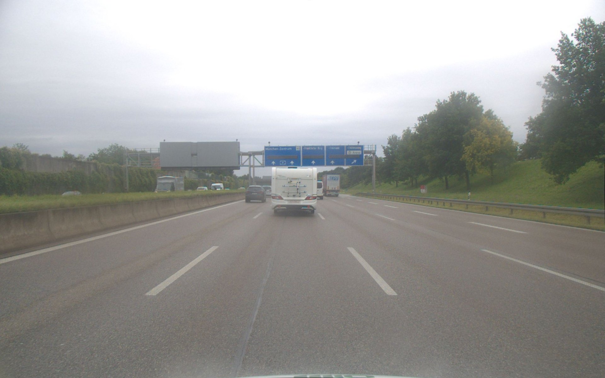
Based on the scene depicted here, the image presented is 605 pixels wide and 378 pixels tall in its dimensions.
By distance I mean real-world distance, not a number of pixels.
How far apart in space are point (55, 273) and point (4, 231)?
3537 mm

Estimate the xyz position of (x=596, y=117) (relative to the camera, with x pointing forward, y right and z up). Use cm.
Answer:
(4044, 2298, 523)

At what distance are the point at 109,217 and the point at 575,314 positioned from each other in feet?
50.6

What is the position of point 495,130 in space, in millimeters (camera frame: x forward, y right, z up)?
(66254, 24513, 6902)

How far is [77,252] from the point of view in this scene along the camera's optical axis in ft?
38.2

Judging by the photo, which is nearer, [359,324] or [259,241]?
[359,324]

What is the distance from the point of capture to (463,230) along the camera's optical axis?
19.5 metres

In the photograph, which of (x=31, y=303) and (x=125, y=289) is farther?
(x=125, y=289)

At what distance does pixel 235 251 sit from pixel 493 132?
59.6 m

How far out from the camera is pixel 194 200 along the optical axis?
33.0 m

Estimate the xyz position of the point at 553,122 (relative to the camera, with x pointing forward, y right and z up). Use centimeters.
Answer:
(3881, 1876, 462)

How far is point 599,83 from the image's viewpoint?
36252 millimetres

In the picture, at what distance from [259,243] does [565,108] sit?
32.9 meters

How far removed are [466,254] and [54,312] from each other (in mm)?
9050

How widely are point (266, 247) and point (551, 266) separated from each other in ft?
21.5

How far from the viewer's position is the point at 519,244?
47.9 feet

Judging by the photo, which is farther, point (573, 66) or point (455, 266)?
point (573, 66)

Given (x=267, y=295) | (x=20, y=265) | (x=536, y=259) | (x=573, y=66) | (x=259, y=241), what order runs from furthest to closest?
(x=573, y=66) > (x=259, y=241) > (x=536, y=259) > (x=20, y=265) > (x=267, y=295)

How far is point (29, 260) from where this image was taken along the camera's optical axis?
1033cm

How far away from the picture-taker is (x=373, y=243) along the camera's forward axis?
1439 cm

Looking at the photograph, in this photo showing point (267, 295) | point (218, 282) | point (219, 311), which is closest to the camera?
point (219, 311)

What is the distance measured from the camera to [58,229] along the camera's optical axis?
45.5ft

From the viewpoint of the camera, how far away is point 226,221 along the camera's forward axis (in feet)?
74.2
